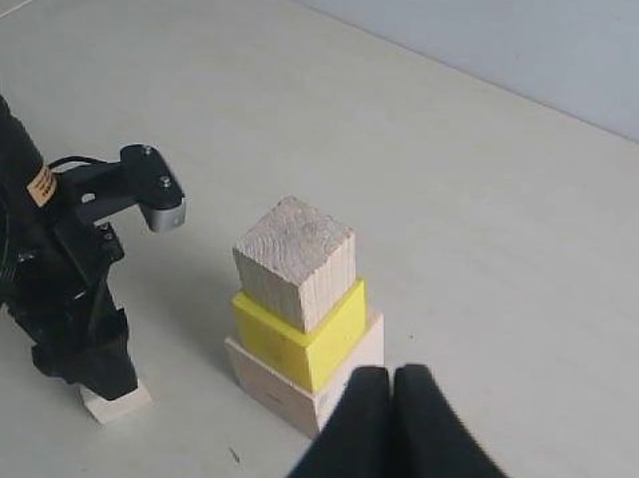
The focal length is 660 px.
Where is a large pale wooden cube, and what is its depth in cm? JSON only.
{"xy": [294, 258], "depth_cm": 36.1}
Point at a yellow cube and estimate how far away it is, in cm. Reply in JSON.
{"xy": [306, 358], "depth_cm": 39.4}
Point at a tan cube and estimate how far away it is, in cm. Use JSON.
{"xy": [306, 410], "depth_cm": 45.7}
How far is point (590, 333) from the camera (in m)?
0.552
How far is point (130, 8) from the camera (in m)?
0.864
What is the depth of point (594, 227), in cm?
62.4
